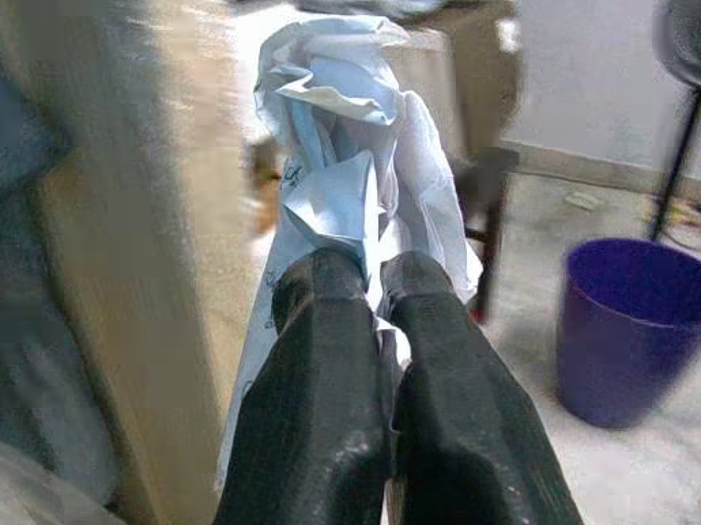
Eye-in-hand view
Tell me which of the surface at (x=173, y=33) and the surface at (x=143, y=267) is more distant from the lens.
the surface at (x=143, y=267)
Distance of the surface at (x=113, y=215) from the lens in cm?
around 34.4 cm
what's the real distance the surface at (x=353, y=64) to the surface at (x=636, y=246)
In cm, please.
around 104.9 cm
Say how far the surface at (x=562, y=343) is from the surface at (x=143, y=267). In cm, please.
around 83.2 cm
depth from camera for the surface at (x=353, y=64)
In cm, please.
around 10.1 cm
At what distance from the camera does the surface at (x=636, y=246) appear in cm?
around 101.7 cm
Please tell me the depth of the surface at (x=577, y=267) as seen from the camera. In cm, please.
around 99.4 cm
